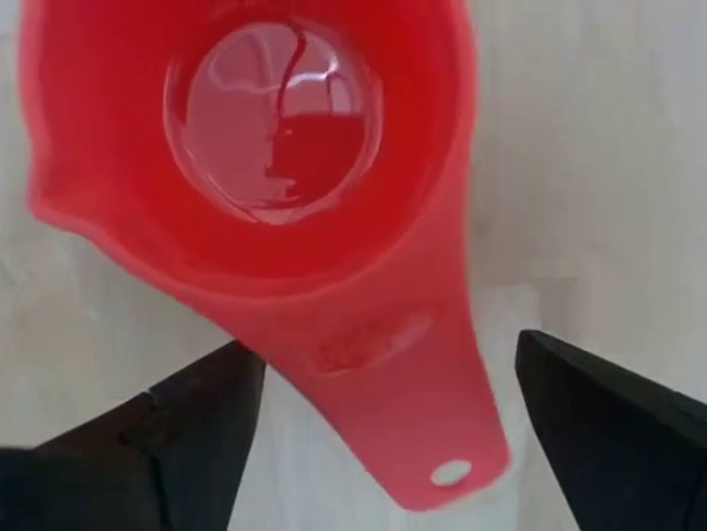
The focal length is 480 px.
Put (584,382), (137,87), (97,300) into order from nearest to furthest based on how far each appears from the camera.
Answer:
1. (584,382)
2. (137,87)
3. (97,300)

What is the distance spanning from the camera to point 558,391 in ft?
0.290

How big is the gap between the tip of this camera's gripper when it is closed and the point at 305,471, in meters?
0.058

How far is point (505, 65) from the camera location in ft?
0.408

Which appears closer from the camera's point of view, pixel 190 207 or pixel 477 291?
pixel 190 207

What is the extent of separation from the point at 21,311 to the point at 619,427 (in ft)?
0.469

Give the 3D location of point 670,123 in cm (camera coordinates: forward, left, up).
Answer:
(12.9, -8.5, 3.8)

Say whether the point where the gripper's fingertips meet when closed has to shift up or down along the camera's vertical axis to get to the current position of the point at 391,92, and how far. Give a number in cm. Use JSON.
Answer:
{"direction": "up", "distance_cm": 5.8}

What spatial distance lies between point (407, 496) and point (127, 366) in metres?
0.083

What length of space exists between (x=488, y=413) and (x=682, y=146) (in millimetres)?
91

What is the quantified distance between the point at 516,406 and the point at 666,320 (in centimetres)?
5.0

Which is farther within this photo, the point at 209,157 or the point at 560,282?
the point at 560,282

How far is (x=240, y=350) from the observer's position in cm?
9.2

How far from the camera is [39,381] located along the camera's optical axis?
132mm

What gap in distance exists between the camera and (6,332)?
5.06 inches

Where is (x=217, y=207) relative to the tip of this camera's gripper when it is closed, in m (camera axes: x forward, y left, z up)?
(0.003, 0.040, 0.033)

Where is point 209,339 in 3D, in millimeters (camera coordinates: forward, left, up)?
(133, 40, -21)

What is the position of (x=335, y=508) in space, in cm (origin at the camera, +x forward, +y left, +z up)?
(14.5, 0.6, -7.4)

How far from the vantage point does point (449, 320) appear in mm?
93

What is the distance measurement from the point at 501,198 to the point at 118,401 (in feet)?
0.399

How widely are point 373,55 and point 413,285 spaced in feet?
0.180

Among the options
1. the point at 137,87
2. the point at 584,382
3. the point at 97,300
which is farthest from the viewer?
the point at 97,300

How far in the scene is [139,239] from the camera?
88 millimetres

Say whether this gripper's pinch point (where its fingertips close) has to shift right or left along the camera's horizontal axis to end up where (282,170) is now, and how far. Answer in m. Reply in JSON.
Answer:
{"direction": "left", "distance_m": 0.025}

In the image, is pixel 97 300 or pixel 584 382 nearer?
pixel 584 382

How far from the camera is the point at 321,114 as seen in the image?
0.374 ft

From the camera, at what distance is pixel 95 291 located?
0.128 m
